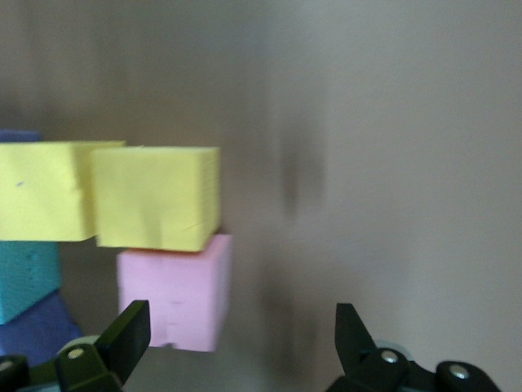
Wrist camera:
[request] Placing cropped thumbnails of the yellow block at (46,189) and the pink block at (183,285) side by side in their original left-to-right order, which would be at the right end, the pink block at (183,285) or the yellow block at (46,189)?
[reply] the pink block
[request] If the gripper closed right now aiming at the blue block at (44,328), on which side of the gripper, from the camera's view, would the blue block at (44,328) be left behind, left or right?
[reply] left
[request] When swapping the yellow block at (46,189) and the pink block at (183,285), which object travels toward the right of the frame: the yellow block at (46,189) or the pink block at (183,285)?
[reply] the yellow block
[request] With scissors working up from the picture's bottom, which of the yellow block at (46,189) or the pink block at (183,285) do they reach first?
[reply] the pink block
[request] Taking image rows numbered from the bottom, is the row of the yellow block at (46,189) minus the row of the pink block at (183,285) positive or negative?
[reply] positive
